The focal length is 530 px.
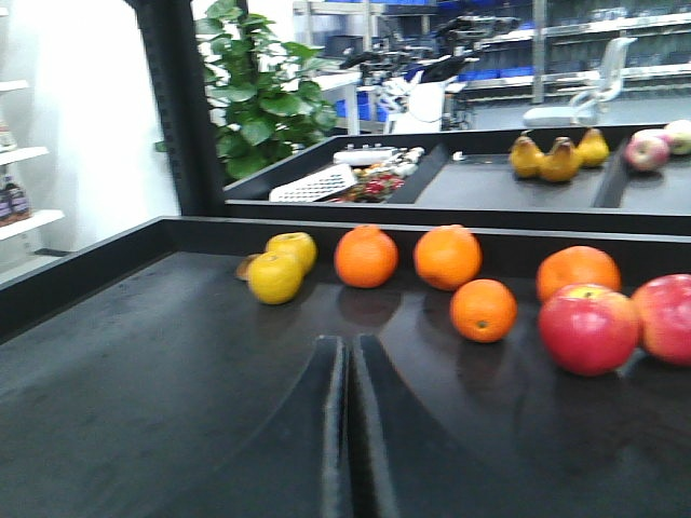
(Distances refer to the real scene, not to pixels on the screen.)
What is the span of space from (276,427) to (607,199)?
41.86 inches

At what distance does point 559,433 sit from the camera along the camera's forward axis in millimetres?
497

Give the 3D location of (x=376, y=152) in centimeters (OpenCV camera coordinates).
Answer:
(9.4, -25.8, 152.0)

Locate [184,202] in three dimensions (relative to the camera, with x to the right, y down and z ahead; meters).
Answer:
(-0.322, -0.083, 1.086)

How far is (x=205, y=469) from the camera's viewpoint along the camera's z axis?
19.74 inches

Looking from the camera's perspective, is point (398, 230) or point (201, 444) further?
point (398, 230)

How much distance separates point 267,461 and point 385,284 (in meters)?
0.78

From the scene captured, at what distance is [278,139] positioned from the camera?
8.485ft

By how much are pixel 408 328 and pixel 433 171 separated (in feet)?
2.60

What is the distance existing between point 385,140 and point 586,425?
1.27m

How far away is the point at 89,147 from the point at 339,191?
176.9 cm

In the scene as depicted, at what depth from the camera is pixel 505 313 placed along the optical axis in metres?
0.63

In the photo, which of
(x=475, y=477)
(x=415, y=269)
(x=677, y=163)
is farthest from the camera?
(x=677, y=163)

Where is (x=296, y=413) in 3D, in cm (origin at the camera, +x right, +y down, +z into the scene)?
(-0.7, 2.7, 8.4)

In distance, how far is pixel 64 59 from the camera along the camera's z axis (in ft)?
7.91

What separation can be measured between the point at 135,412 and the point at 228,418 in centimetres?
11.0

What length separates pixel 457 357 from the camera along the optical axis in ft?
2.06

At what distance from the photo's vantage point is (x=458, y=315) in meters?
0.65

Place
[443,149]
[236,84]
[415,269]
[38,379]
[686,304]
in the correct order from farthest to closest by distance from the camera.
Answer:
[236,84] → [443,149] → [415,269] → [38,379] → [686,304]

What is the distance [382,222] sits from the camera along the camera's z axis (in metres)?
0.99

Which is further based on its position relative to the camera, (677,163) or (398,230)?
(677,163)

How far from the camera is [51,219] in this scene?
2.50 m
